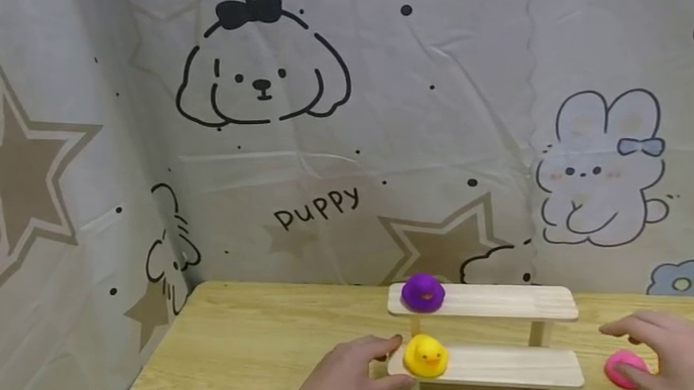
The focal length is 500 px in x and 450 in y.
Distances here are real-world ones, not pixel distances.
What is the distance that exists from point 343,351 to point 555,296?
243 millimetres

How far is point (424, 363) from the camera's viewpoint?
0.511 meters

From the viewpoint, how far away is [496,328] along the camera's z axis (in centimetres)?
69.4

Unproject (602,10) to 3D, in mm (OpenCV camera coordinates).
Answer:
(280, -226, 553)

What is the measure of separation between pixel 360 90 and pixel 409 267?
12.65 inches

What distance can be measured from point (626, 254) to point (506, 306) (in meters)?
0.293

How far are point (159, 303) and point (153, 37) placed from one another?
16.21 inches

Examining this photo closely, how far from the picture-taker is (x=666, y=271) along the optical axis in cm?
72.3

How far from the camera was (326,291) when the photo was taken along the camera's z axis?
0.817m

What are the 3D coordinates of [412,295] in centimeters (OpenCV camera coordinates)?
(7.0, 12.1, 54.0)

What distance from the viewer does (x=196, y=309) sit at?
80.4 centimetres

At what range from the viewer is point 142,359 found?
2.300 feet

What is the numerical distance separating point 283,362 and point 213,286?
232 millimetres

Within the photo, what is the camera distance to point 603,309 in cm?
72.7

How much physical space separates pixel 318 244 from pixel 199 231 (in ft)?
0.659

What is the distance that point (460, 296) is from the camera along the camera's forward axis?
1.843ft

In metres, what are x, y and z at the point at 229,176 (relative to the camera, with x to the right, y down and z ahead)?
(-0.177, -0.031, 0.744)

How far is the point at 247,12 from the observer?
60.3cm
